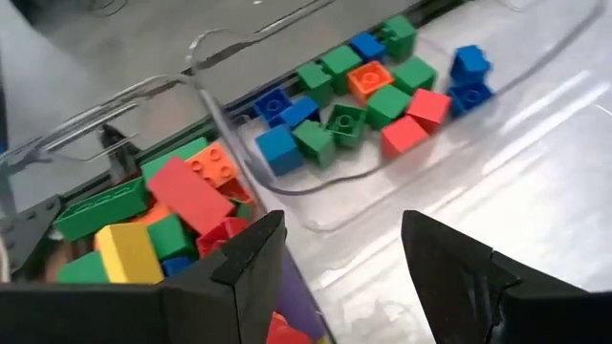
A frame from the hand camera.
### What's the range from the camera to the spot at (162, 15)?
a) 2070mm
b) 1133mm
a

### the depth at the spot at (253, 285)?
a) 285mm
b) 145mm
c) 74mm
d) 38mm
c

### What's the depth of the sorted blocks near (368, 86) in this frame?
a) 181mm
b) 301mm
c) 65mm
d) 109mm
b

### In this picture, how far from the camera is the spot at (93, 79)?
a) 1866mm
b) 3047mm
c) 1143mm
a

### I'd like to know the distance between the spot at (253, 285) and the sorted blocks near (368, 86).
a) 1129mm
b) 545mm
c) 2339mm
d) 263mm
d

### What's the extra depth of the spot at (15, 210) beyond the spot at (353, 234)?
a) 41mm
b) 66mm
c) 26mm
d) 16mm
a

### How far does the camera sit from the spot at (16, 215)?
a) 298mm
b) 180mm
a

